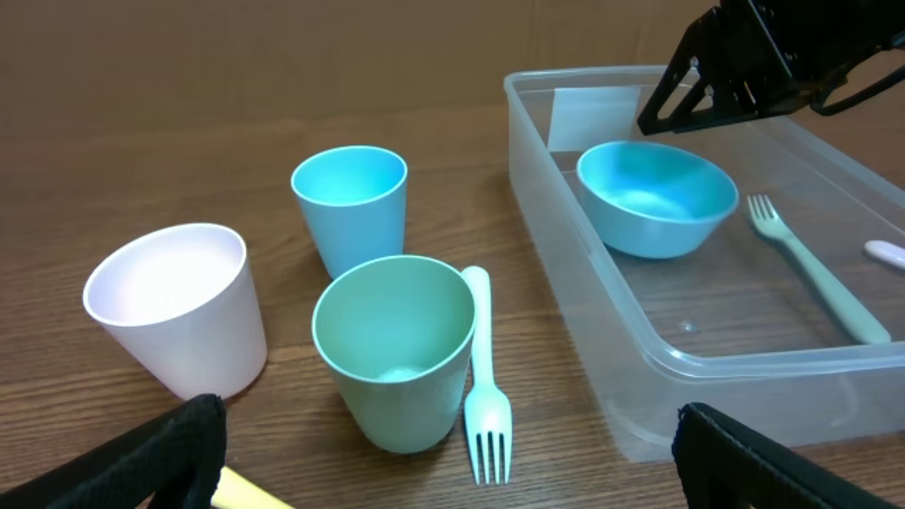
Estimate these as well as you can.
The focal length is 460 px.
forward TCP travel left to the teal bowl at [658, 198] - 312 mm
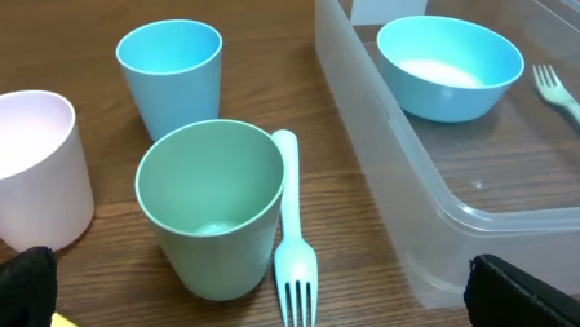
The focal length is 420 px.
forward TCP travel left to the round blue bowl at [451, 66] - 308 mm
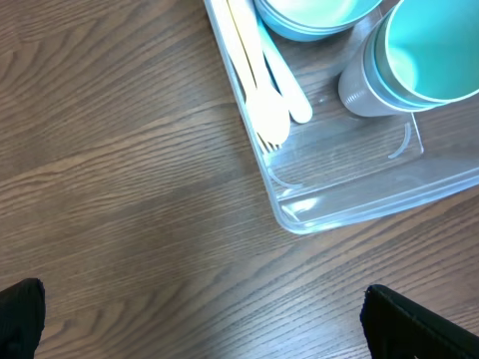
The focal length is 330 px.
forward TCP travel left to the white spoon at [296, 100] - 242 mm
